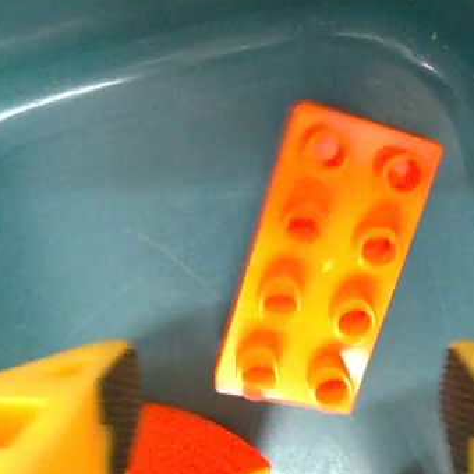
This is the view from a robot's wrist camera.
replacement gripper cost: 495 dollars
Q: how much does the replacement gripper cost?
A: the replacement gripper costs 495 dollars.
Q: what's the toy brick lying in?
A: a dark teal plastic tray
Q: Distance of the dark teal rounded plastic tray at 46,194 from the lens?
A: 124 millimeters
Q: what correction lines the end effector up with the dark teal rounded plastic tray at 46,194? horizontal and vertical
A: Left 56 millimeters / up 11 millimeters
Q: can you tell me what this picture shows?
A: an orange toy brick with eight round studs lies in a dark teal plastic tray, with yellow gripper fingers at the lower edges and part of a red-orange object at the bottom.
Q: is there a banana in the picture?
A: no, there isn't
